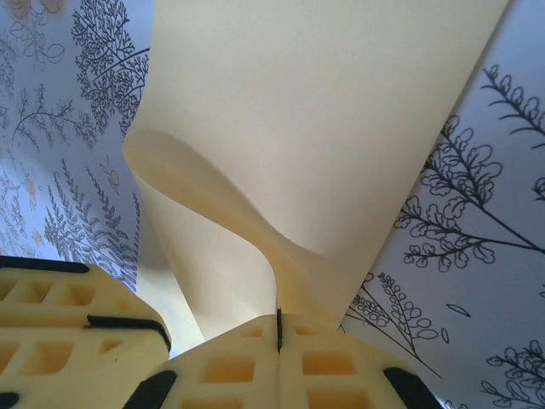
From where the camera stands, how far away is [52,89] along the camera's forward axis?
0.560ft

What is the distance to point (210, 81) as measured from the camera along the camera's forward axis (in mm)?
101

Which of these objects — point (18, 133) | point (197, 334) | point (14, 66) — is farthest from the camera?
point (18, 133)

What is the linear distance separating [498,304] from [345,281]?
0.115ft

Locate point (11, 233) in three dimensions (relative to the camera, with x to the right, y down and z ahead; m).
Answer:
(-0.242, 0.026, 0.301)

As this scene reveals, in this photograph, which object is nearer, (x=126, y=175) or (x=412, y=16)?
(x=412, y=16)

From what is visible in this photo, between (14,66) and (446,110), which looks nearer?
(446,110)

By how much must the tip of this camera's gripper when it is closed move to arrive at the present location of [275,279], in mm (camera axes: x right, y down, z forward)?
(-1, -12, 10)

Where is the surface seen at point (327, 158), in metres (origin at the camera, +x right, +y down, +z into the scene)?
(0.013, -0.012, 0.084)

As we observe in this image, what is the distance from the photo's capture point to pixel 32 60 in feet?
0.58

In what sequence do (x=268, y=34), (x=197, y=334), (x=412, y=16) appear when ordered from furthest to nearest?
(x=197, y=334) → (x=268, y=34) → (x=412, y=16)

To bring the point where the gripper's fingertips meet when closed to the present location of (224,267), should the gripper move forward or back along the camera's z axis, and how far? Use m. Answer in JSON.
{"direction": "forward", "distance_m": 0.022}

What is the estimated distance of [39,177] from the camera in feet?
0.71

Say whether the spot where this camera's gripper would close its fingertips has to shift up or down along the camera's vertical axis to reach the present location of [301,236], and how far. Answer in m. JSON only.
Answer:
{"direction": "up", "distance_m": 0.026}

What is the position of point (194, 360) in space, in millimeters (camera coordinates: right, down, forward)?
(-16, 32, 67)

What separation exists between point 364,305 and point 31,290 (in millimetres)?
103

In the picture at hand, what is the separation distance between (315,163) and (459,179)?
3.4 cm

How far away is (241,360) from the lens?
7.1cm

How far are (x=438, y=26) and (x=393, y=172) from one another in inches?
1.17

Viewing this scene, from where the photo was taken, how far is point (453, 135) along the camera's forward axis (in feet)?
0.22

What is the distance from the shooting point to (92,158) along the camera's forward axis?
0.16 m

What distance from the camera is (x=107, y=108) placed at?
0.14 m

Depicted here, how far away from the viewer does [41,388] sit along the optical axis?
7.7 cm

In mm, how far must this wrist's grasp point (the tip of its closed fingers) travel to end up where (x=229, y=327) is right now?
36

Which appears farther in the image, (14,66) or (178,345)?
(14,66)

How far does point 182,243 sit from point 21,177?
7.63 inches

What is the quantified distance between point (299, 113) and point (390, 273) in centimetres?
4.7
